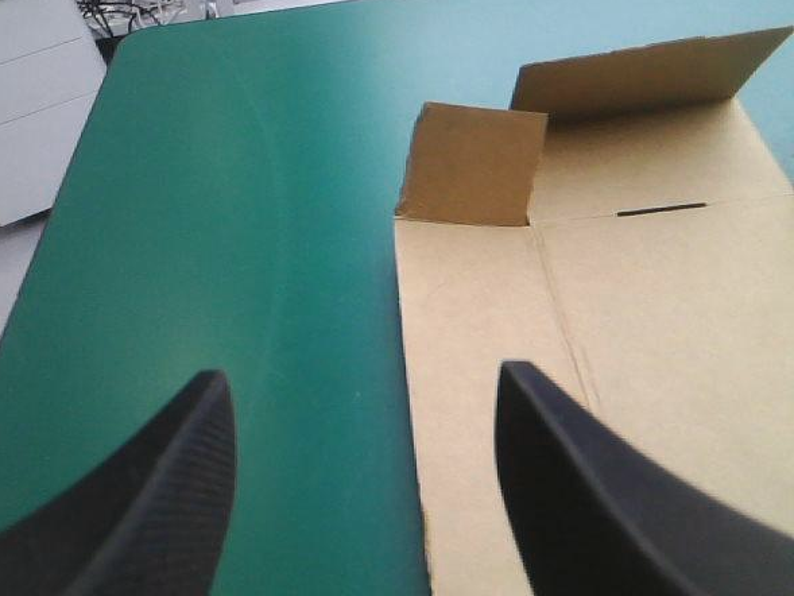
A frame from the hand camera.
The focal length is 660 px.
whats the distance gripper tips -> the box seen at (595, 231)
Give it in cm.
38.2 cm

